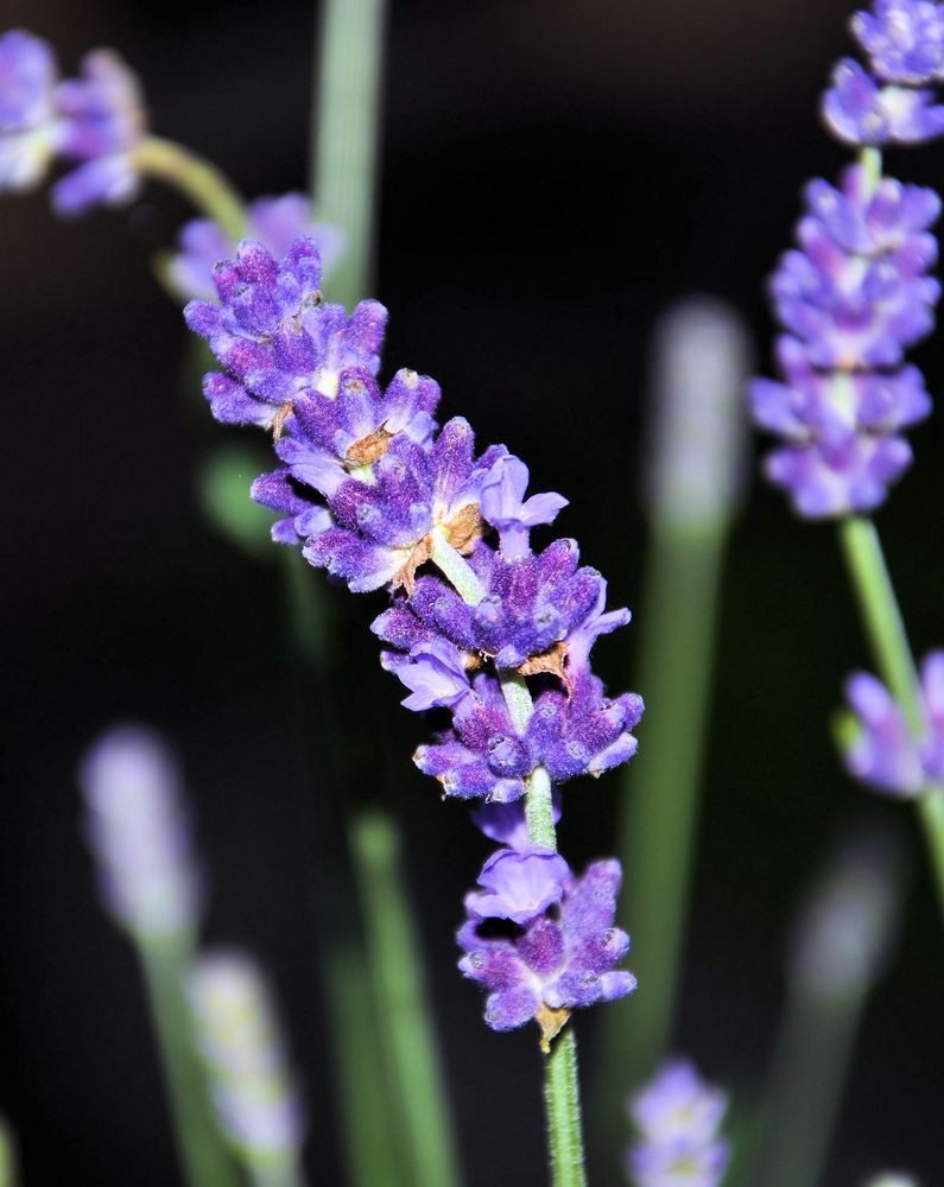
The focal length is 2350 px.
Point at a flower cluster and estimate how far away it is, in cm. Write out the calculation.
Location: (447, 617)
Opposite edges: (257, 243), (619, 991)
Apparent size = sqrt((619 - 257)**2 + (991 - 243)**2) = 831 px
Real size ~ 5.1 cm
Depth = focal length * real size / apparent size = 2350 * 5.1 / 831 = 14.4 cm
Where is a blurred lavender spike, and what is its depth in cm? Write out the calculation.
Location: (697, 416)
Opposite edges: (690, 529), (707, 297)
Apparent size = sqrt((707 - 690)**2 + (529 - 297)**2) = 233 px
Real size ~ 2.4 cm
Depth = focal length * real size / apparent size = 2350 * 2.4 / 233 = 24.2 cm
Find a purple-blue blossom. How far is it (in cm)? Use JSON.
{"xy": [552, 954], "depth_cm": 14.7}
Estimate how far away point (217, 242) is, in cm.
19.7
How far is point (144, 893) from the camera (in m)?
0.22
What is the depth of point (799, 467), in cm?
17.2
